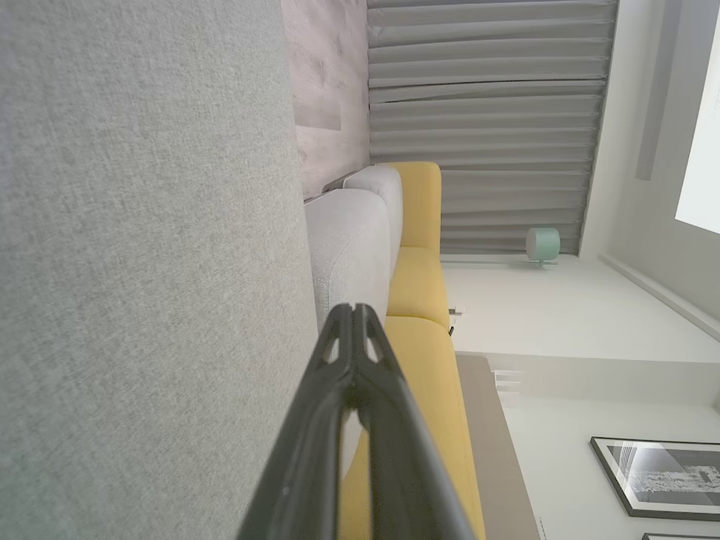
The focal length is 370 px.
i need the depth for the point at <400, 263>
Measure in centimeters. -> Roughly 249 cm from the viewpoint.
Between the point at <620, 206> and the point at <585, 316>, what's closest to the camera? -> The point at <585, 316> is closest.
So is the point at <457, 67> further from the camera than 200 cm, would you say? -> yes
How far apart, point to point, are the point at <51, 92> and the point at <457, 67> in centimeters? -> I'd say 374 cm.
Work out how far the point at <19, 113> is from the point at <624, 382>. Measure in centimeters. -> Roughly 248 cm.
